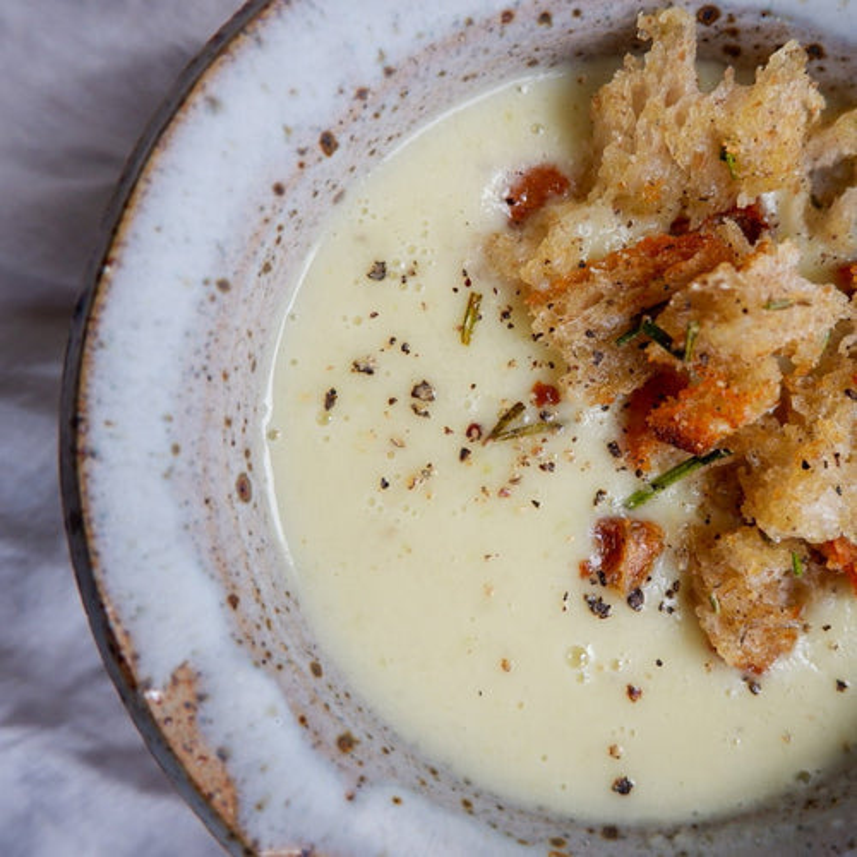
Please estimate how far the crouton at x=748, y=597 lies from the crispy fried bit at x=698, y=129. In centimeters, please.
7.2 centimeters
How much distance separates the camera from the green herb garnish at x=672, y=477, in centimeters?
25.8 centimeters
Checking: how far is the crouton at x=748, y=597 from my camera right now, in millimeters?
256 millimeters
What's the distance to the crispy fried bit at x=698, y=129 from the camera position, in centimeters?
25.0 centimeters
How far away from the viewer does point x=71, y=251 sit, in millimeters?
280 millimeters
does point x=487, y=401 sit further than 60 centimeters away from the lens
No
